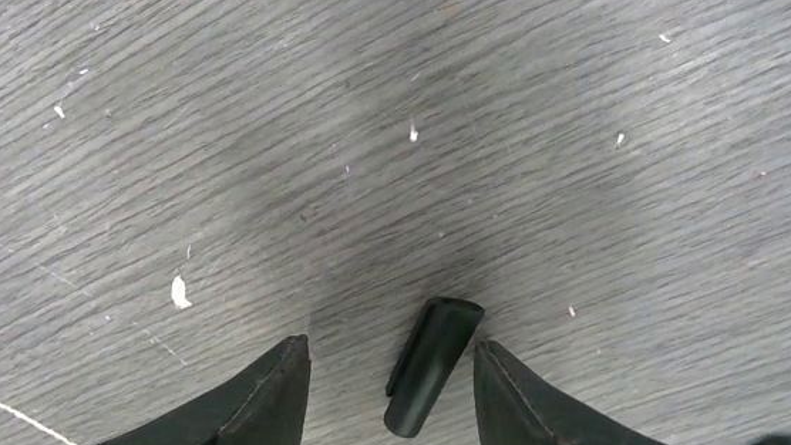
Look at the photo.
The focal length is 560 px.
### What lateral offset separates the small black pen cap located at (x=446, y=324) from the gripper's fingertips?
Right: 1.4 cm.

